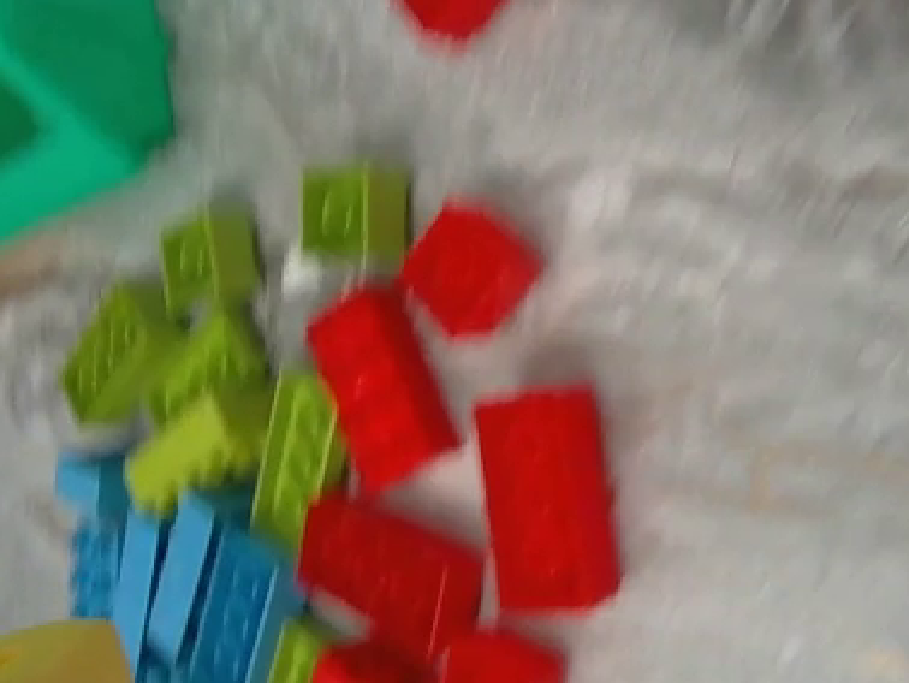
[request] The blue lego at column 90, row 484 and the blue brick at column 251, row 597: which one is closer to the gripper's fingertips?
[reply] the blue brick
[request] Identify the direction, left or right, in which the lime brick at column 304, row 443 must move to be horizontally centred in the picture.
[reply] right
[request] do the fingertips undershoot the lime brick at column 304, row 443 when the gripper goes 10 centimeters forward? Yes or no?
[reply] yes
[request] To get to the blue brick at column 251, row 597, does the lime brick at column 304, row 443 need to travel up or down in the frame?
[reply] down
